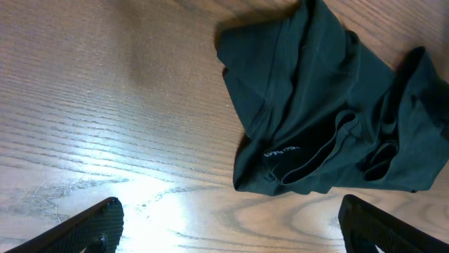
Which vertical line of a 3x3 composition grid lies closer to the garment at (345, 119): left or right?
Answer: right
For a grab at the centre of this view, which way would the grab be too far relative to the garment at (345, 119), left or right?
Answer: left
